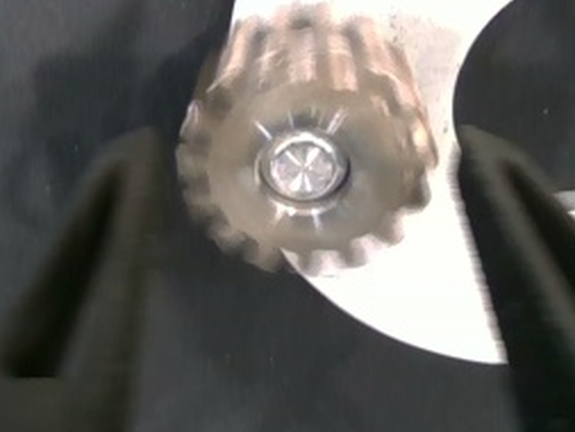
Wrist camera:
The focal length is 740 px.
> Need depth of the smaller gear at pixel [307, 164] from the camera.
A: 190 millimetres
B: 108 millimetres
B
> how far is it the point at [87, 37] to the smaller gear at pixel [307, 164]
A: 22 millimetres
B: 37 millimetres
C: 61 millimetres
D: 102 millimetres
C
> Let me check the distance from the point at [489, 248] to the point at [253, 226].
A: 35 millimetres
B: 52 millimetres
A
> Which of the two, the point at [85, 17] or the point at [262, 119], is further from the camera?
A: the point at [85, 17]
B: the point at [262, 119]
A
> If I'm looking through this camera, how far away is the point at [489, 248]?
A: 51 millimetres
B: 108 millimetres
B
